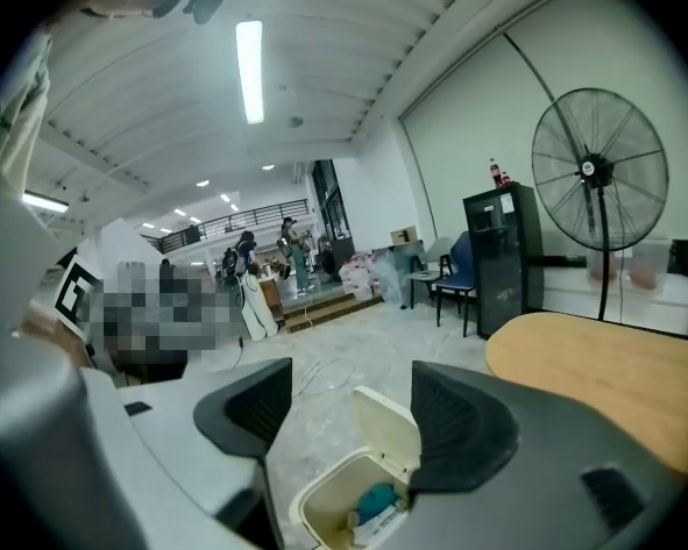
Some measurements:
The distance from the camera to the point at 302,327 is 2.28 meters.
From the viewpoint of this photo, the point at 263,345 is 1.99 meters away.
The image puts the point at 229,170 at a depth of 2.31 meters.
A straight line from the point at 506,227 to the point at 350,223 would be 3.64 meters long.
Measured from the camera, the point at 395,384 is 0.98 meters away.
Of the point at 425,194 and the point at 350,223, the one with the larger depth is the point at 350,223.
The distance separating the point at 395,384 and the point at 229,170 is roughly 3.47 meters.
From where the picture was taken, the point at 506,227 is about 0.77 meters away.
